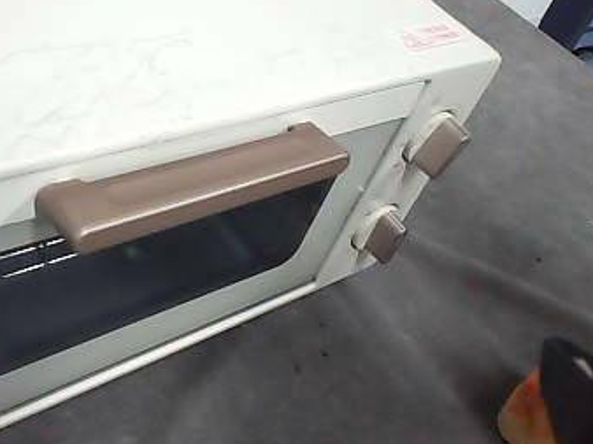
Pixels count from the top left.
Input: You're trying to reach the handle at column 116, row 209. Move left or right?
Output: left
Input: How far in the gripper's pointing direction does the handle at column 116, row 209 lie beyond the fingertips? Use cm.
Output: 14.8 cm
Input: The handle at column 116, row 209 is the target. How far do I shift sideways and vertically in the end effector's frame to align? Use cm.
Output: 4.6 cm to the left; 3.7 cm down
